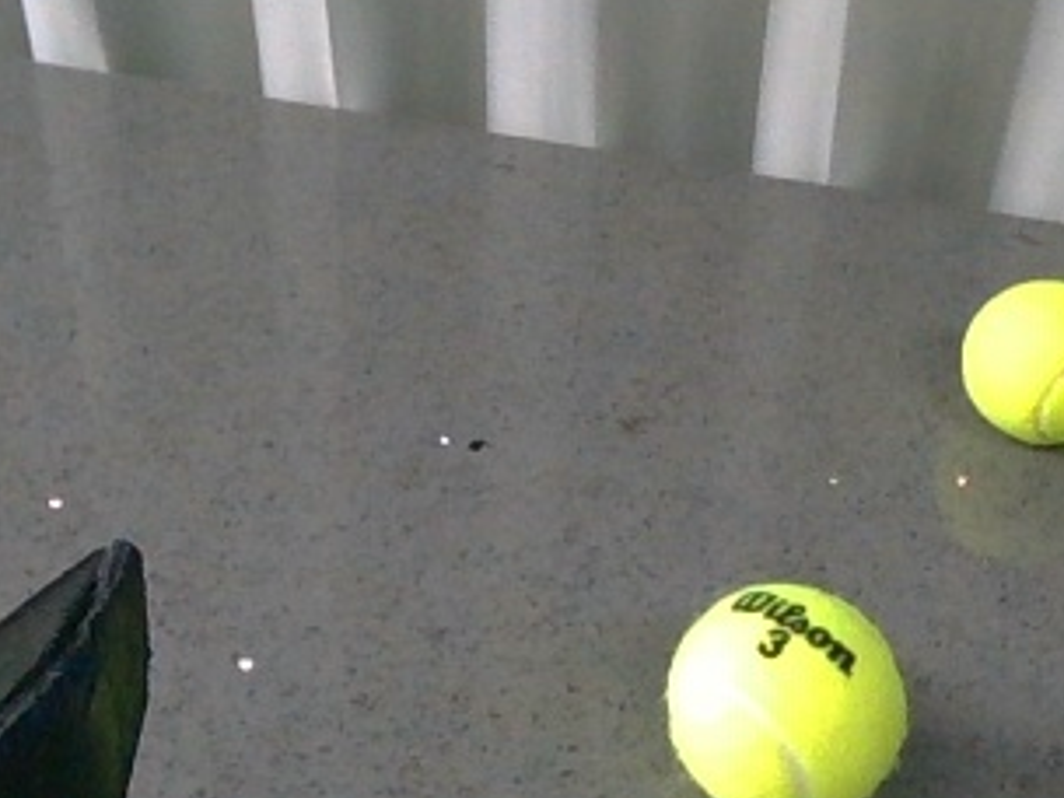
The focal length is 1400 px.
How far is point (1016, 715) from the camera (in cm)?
44.0
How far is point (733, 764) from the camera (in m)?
0.378
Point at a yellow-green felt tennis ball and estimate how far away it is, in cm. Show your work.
Position in the image: (785, 694)
Opposite edges: (670, 703), (904, 703)
Apparent size = 904 − 670 = 234 px
Real size ≈ 6.5 cm
Depth = focal length × real size / apparent size = 1400 × 6.5 / 234 = 38.9 cm
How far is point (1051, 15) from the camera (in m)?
0.682
